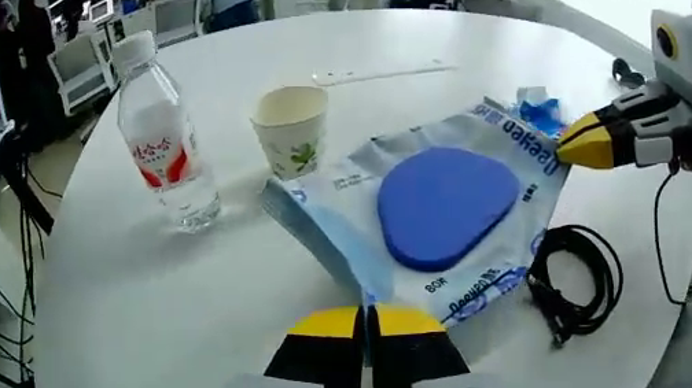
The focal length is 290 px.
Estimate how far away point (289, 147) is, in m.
0.239
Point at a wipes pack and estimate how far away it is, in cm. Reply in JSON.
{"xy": [326, 207], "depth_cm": 15.6}
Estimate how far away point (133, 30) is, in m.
2.651
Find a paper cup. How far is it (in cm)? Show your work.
Location: (290, 113)
Opposite edges: (257, 132), (323, 132)
Apparent size = 323 - 257 = 66 px
Physical size ~ 5.6 cm
Depth = focal length * physical size / apparent size = 290 * 5.6 / 66 = 24.6 cm
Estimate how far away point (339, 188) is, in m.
0.169
